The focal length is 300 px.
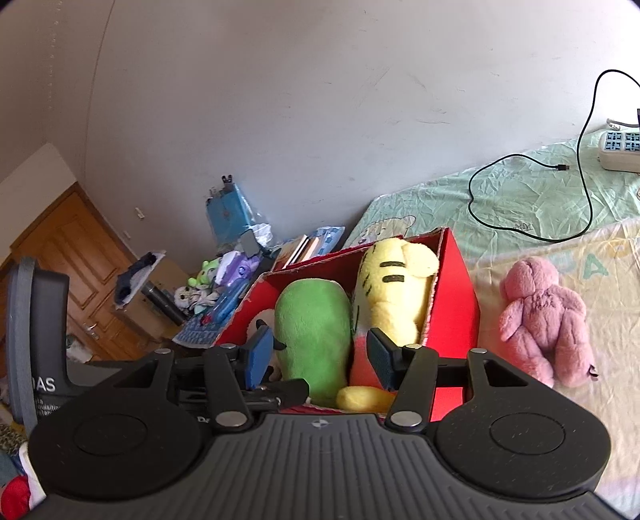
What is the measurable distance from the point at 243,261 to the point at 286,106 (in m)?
0.49

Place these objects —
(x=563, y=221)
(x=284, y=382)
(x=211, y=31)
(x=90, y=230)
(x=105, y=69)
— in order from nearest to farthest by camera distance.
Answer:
(x=284, y=382) → (x=563, y=221) → (x=211, y=31) → (x=105, y=69) → (x=90, y=230)

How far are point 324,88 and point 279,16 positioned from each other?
222 millimetres

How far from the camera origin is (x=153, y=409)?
5.4cm

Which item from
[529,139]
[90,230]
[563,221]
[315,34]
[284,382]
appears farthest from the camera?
[90,230]

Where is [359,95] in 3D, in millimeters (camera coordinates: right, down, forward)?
(86, -379, 610)

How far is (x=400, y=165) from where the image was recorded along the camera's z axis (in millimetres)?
689

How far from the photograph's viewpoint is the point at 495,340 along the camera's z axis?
27.9 centimetres

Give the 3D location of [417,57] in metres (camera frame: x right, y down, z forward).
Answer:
(0.195, -0.416, 0.486)

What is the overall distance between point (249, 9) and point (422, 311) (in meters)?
0.78

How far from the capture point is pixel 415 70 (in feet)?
1.67

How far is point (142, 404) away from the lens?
0.179ft

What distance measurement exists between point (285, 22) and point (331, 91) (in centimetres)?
21.4

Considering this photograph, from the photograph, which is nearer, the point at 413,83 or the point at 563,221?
the point at 563,221

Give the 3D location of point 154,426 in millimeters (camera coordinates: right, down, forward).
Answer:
(-35, 35, 48)

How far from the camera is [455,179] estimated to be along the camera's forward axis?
603 millimetres

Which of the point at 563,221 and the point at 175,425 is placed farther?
the point at 563,221

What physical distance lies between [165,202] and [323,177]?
0.96 meters

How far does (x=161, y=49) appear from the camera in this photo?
0.71 metres

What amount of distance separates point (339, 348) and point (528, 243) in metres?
0.30

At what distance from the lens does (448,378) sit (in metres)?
0.09

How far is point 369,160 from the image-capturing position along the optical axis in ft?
2.37
